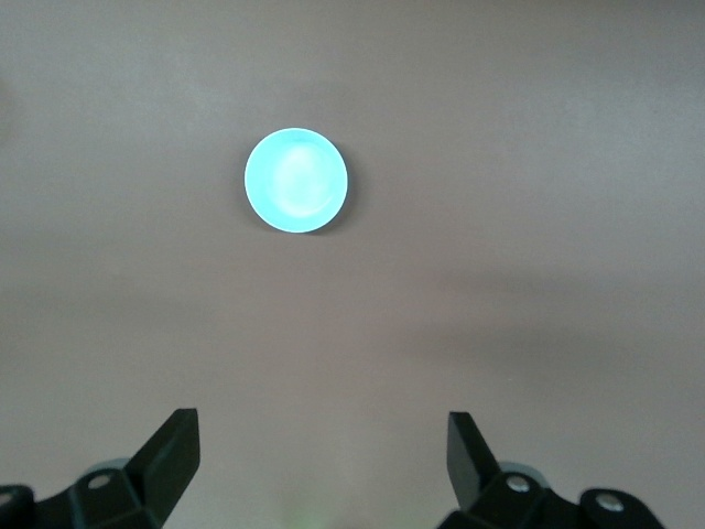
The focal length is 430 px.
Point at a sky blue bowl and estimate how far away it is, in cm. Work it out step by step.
Position in the image: (295, 182)
Opposite edges: (258, 143), (333, 218)
Span in the image = √((333 − 258)² + (218 − 143)²) = 106 px
True span ≈ 12.3 cm
Distance = focal length × true span / span in the image = 430 × 12.3 / 106 = 49.9 cm
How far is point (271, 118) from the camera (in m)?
0.523
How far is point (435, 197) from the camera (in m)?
0.541
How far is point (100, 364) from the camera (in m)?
0.595
